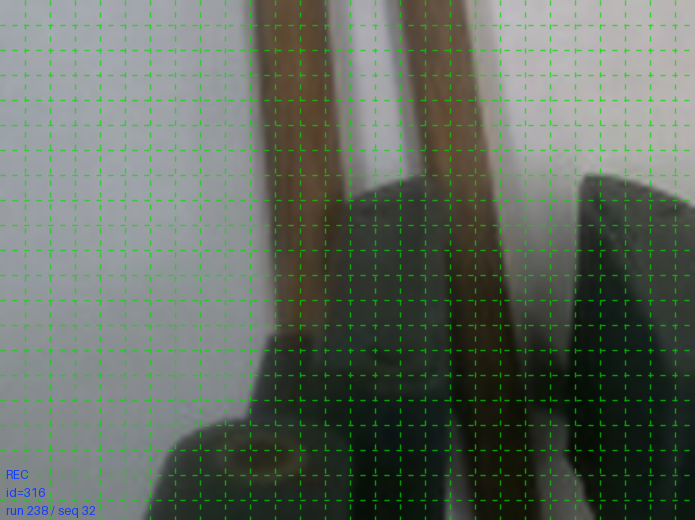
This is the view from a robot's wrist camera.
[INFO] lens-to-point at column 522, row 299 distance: 98mm
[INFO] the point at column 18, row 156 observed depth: 116mm
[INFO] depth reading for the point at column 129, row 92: 115mm
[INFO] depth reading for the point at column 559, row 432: 100mm
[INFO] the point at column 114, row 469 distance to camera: 115mm
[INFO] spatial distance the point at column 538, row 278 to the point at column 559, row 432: 14mm
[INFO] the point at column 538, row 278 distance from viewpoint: 104mm
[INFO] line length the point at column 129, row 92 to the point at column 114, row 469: 37mm
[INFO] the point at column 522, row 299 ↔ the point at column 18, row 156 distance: 53mm
